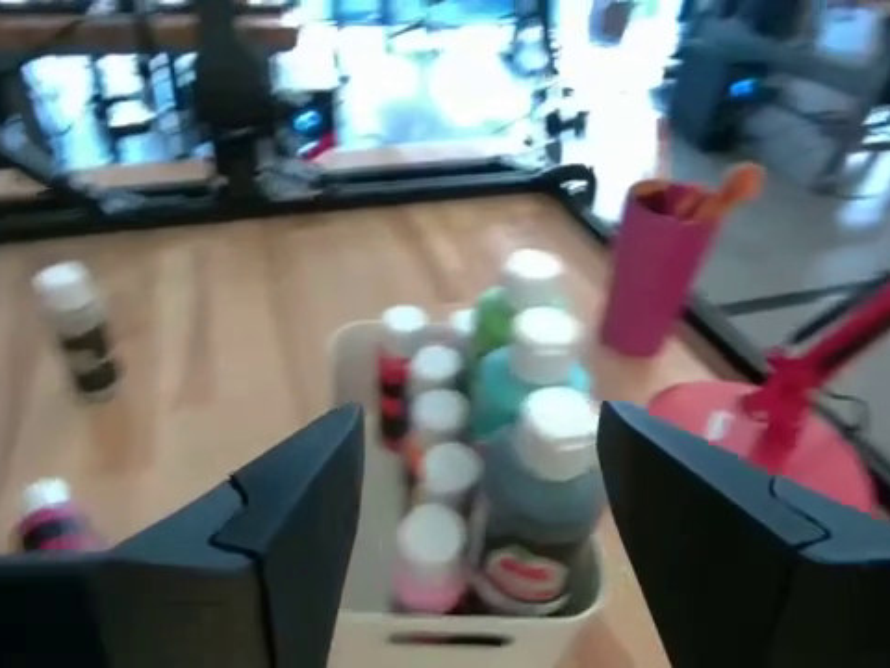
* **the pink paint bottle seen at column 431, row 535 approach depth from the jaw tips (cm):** 10.2
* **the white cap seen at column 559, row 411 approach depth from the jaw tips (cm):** 9.3
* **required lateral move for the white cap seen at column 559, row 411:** right
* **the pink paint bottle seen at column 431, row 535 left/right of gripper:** left
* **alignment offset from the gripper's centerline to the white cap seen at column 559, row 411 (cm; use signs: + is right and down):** (3.2, 4.7)
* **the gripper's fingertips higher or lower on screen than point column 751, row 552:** higher
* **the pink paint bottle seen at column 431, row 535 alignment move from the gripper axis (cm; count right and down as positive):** (-1.4, 10.7)
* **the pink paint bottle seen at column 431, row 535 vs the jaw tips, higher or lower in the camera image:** lower
